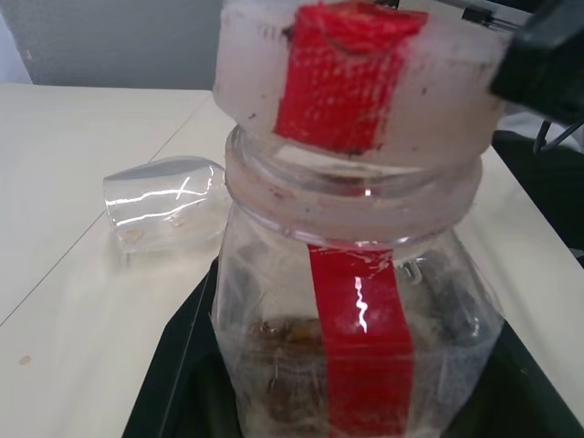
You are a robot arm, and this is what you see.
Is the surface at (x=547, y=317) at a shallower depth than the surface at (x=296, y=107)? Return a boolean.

false

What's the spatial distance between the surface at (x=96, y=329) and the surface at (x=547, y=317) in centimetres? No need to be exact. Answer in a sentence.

The distance from the surface at (x=96, y=329) to the surface at (x=547, y=317) is 30 centimetres.

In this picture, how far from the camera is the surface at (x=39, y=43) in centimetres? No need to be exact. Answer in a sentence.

The surface at (x=39, y=43) has a depth from the camera of 68 centimetres.

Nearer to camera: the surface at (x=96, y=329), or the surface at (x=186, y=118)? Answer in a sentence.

Of the surface at (x=186, y=118) and the surface at (x=96, y=329), the one nearer the lens is the surface at (x=96, y=329).

